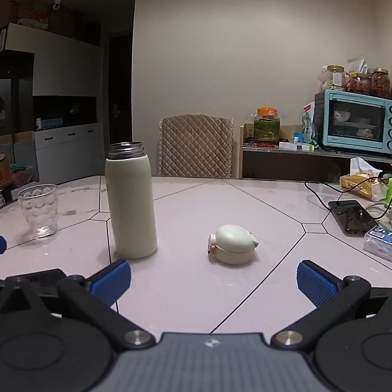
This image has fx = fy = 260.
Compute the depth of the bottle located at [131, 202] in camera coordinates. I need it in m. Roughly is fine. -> 0.35
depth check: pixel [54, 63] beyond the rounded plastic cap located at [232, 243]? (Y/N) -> Y
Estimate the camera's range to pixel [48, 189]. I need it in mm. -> 465
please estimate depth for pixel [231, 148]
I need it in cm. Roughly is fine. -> 145
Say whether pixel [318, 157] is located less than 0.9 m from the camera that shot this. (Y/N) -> N
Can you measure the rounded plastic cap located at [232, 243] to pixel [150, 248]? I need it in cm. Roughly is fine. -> 12
